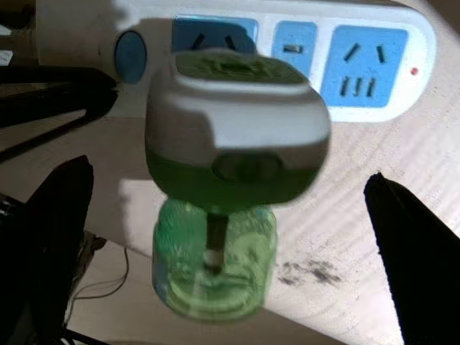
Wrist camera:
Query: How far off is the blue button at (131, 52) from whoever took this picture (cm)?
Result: Approximately 16.8 cm.
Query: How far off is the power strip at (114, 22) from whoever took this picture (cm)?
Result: Approximately 16.2 cm.
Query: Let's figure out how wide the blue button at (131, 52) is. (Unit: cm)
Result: Approximately 1.3 cm.
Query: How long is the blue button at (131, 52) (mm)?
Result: Approximately 20 mm.
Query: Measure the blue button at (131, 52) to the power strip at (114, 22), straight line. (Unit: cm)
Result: Approximately 1.2 cm.
